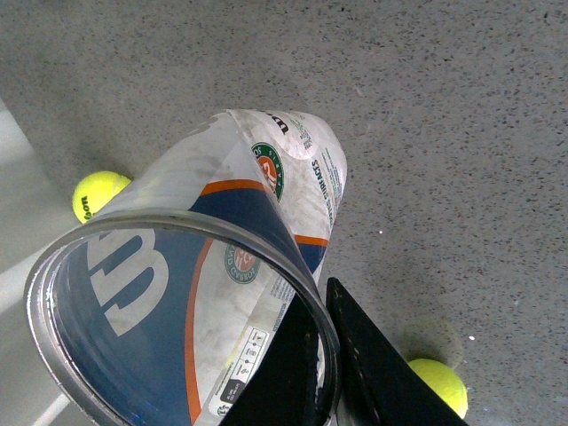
Q: Guess how far point <472, 260> is from the lens. In mm, please.
A: ~302 mm.
Q: Guess how far point <224, 362> is from the lens. In mm, please.
A: ~113 mm.
Q: Guess how far point <97, 151> is from the lens. In mm, please.
A: ~401 mm.
